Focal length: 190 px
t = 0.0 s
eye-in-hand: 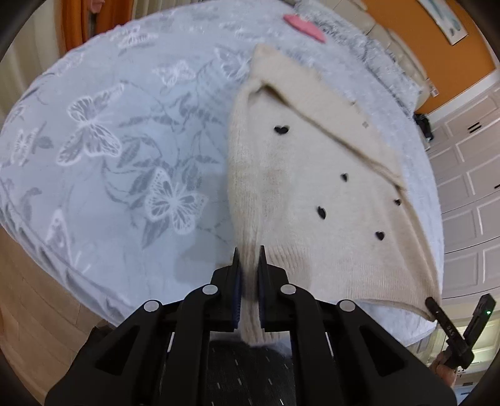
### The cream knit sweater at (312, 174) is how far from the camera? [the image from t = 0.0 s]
Roughly 25.4 cm.

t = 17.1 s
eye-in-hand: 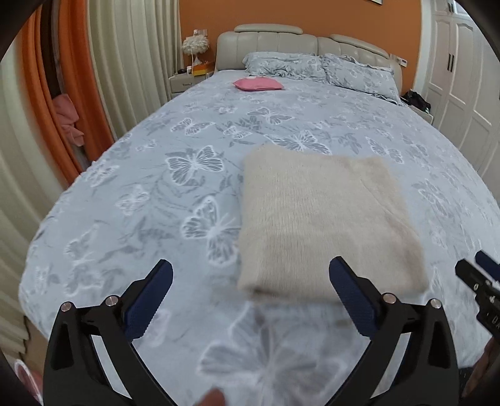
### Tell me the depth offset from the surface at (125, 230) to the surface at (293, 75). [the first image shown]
Roughly 18.1 cm.

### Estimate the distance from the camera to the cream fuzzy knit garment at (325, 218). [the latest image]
Roughly 20.6 cm.

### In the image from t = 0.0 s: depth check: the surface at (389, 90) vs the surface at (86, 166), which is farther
The surface at (389, 90).

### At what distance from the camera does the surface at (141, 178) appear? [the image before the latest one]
Roughly 19.0 cm.

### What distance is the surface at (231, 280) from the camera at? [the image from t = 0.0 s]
Roughly 7.9 cm.

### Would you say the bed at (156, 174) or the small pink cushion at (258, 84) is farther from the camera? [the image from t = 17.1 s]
The small pink cushion.

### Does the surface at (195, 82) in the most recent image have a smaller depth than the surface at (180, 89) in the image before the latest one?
No.

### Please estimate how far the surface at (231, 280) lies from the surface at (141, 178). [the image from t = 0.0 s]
Roughly 17.0 cm.

